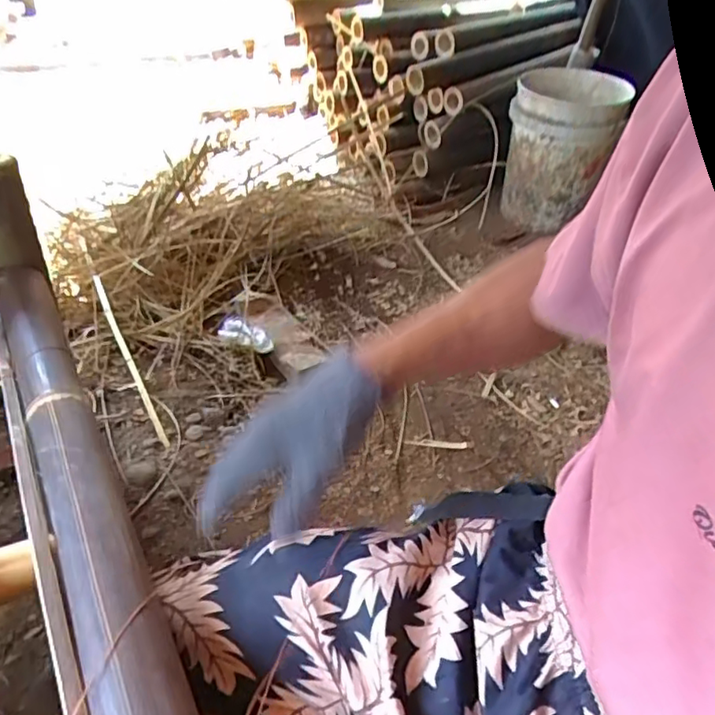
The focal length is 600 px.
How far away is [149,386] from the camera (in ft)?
3.764

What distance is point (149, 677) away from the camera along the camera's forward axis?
425mm

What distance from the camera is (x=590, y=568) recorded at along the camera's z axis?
1.201 feet

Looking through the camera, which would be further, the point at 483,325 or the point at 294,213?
the point at 294,213

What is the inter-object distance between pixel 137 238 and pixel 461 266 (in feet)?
2.650

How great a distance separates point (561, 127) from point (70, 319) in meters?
1.257

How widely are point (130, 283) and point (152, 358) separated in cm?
19.2

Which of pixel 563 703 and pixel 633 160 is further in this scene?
pixel 563 703

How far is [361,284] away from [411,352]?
1.066 metres

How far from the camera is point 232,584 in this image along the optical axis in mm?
529

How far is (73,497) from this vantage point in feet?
1.775

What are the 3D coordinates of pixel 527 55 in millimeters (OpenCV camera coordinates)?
(483, -855, 1710)

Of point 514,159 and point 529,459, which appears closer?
point 529,459

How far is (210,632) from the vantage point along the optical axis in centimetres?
50.4

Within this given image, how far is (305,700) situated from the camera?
19.20 inches

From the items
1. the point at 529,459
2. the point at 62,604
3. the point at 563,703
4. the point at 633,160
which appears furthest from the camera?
the point at 529,459

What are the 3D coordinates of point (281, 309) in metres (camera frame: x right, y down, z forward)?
(-0.170, -0.106, 1.349)

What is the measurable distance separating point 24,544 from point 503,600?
0.399 metres

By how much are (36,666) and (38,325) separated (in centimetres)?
42.1

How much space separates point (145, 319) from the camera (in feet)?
4.201

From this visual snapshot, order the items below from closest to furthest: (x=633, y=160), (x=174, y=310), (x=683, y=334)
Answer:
(x=683, y=334), (x=633, y=160), (x=174, y=310)

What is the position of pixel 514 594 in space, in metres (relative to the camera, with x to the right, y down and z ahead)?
(0.119, 0.180, 0.459)

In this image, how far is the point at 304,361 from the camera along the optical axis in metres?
1.162
